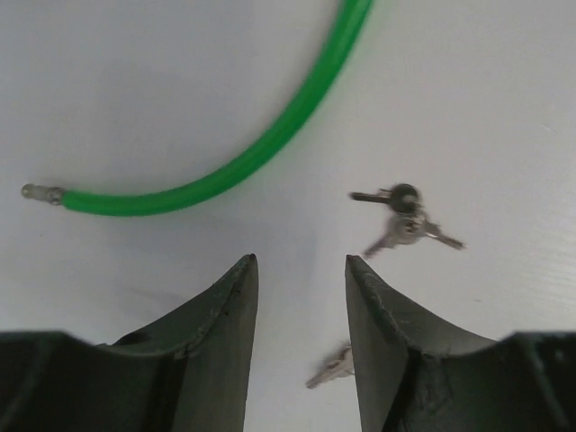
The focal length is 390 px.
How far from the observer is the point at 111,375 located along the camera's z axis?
44mm

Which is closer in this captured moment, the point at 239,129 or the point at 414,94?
the point at 414,94

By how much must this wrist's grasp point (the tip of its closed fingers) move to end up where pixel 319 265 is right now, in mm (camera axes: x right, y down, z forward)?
(11, 8, 56)

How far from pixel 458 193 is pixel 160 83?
16.0 cm

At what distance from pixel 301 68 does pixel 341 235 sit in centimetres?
8.3

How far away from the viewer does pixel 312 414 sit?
0.772ft

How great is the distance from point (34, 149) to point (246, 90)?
0.502ft

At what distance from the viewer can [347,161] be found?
184 mm

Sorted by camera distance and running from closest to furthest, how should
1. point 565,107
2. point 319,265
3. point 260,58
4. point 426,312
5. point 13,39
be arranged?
1. point 426,312
2. point 565,107
3. point 260,58
4. point 319,265
5. point 13,39

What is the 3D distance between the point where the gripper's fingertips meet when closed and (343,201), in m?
0.054

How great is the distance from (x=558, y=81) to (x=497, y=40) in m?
0.029

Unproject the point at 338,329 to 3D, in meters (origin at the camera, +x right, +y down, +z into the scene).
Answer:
(0.028, 0.063, 0.212)

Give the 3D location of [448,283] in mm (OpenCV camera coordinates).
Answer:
(78, 33, 184)

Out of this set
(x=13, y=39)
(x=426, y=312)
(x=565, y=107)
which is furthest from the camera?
(x=13, y=39)

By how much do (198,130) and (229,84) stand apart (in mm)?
30

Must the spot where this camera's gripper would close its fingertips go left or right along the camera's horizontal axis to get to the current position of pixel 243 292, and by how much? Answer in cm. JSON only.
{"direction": "left", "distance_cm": 1.8}

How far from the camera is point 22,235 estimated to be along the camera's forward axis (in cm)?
27.7

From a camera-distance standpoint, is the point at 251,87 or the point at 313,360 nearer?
the point at 251,87

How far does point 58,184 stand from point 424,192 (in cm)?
22.3

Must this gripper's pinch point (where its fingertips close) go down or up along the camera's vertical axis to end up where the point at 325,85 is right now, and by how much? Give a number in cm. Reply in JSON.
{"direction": "up", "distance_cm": 7.6}

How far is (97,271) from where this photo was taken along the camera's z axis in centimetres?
26.3

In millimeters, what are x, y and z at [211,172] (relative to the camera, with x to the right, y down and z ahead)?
(-41, -24, 211)

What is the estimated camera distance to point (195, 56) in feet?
0.641

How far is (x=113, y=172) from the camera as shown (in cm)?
23.4

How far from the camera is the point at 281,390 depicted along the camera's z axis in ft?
0.782

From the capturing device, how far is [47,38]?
0.223 m

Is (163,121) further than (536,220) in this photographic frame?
Yes
